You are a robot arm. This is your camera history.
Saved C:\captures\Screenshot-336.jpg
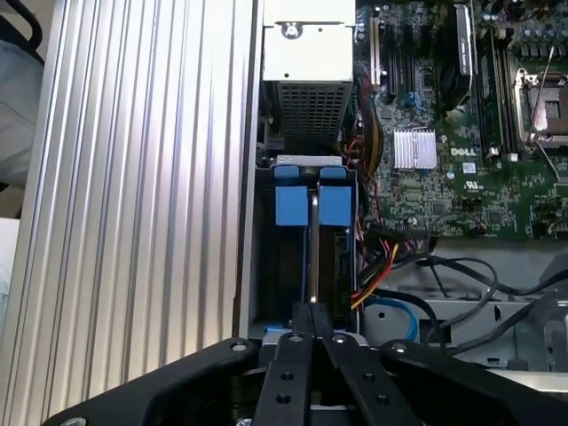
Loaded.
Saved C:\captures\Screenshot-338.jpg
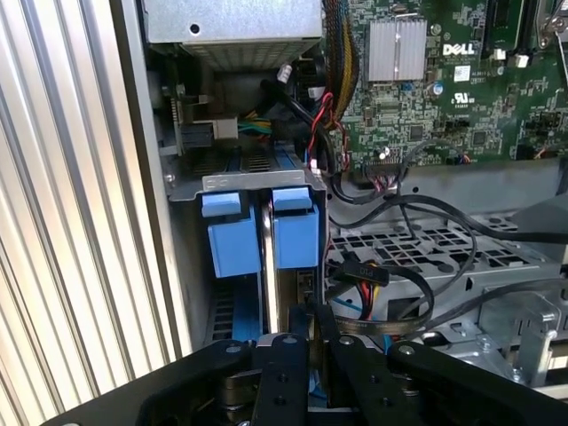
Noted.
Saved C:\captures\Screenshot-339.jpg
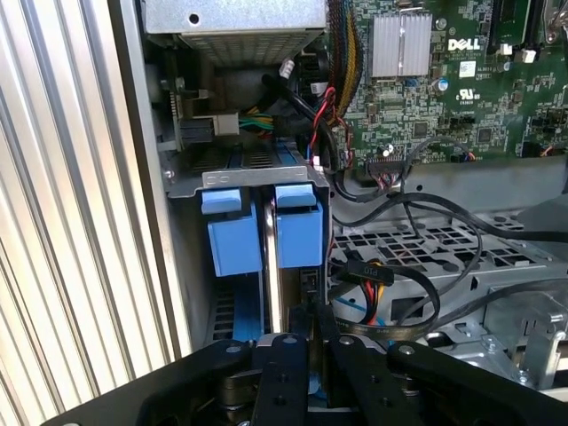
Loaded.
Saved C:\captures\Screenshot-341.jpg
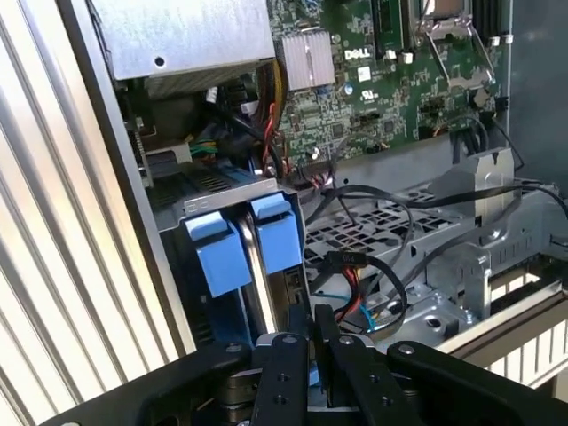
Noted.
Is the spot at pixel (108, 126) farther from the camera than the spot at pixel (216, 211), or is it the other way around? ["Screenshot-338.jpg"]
spot at pixel (108, 126)
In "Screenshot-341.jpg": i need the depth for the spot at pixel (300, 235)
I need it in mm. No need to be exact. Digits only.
180
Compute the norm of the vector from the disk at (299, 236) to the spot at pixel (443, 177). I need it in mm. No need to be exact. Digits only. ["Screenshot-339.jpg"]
215
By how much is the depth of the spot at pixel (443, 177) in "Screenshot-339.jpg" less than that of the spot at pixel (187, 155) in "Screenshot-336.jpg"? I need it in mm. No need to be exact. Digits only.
94
